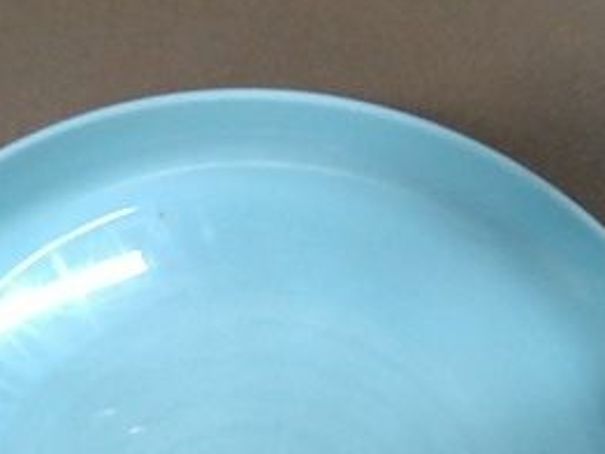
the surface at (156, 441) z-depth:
6.6 inches
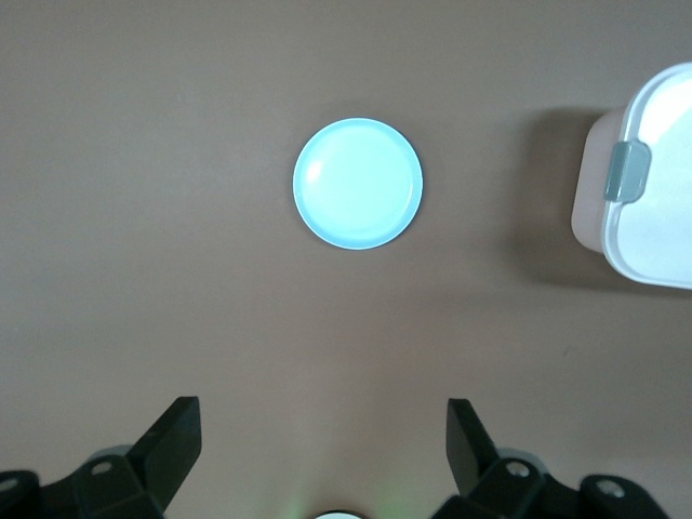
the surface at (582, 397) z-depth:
26.0 inches
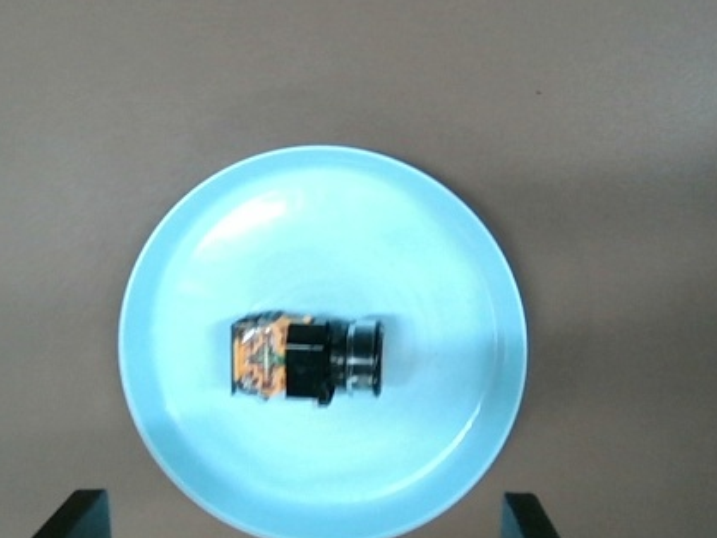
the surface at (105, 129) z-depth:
12.3 inches
